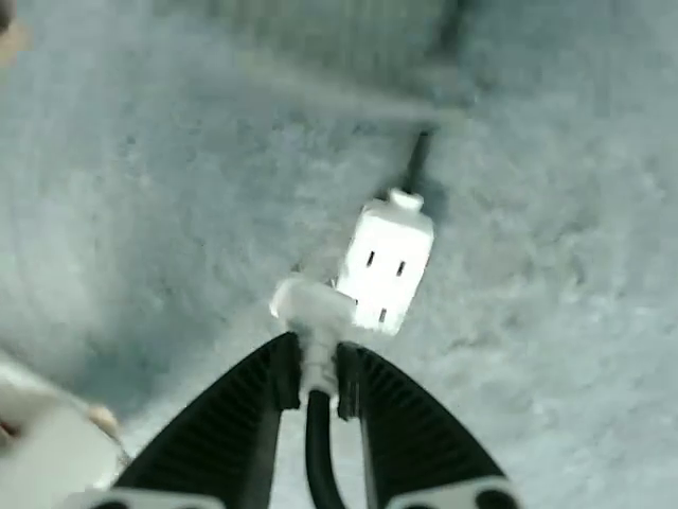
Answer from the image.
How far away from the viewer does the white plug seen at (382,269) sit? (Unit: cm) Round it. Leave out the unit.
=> 18
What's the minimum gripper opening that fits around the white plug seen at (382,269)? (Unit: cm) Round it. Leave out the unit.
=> 3
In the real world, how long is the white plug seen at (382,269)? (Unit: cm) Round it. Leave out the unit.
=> 6
